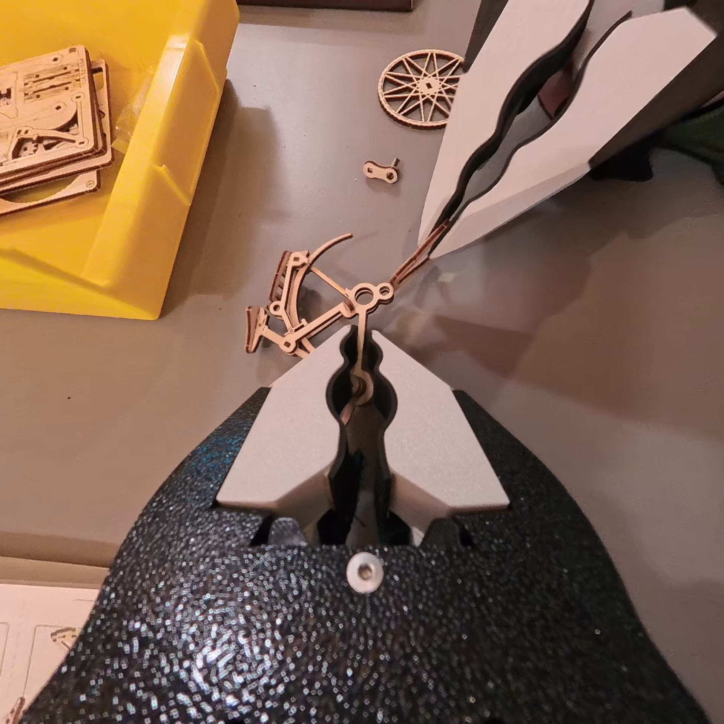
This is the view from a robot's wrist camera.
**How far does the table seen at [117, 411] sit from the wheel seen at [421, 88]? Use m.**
I get 0.267 meters.

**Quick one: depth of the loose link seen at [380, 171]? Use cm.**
I'd estimate 18.0 centimeters.

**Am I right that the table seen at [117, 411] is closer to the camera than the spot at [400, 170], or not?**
yes

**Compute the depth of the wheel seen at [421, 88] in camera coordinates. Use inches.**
I'd say 7.8 inches.

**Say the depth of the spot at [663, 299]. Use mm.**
The depth is 158 millimeters.

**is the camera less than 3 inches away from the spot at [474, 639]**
yes

